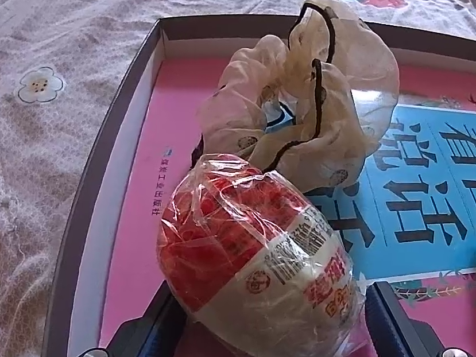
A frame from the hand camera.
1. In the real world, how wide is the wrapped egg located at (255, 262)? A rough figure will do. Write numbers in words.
five centimetres
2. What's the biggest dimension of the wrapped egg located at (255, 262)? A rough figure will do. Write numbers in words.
seven centimetres
